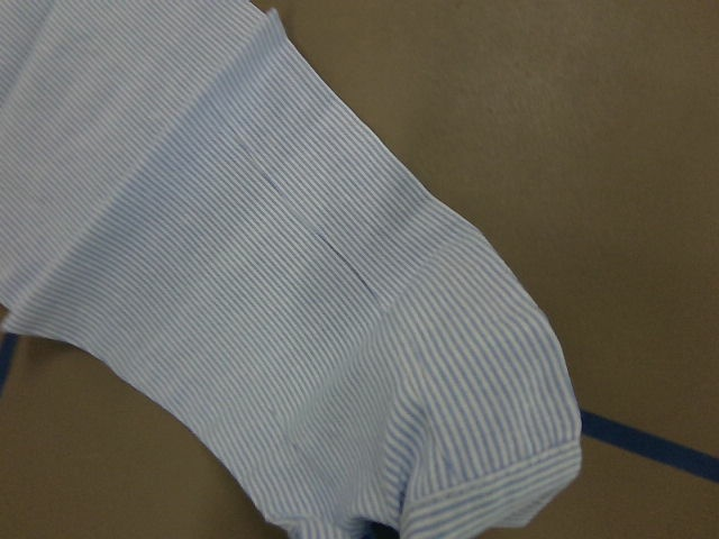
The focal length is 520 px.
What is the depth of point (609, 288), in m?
0.242
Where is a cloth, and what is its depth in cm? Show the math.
Position in the image: (210, 229)
Endpoints: (133, 385), (386, 149)
Apparent size = sqrt((386 - 133)^2 + (385 - 149)^2) = 346 px
Physical size ≈ 17.2 cm
Depth = focal length * physical size / apparent size = 520 * 17.2 / 346 = 25.8 cm
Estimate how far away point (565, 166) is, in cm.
25.2
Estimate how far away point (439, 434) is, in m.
0.162
